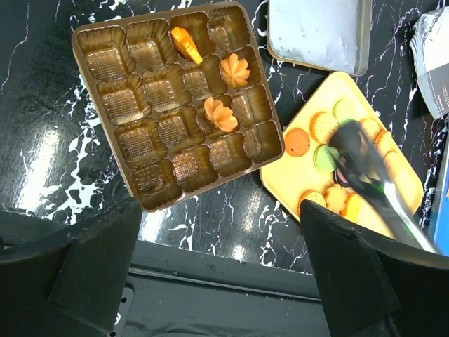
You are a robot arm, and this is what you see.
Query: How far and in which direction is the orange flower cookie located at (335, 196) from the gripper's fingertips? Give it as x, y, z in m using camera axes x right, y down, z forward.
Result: (0.170, 0.020, 0.266)
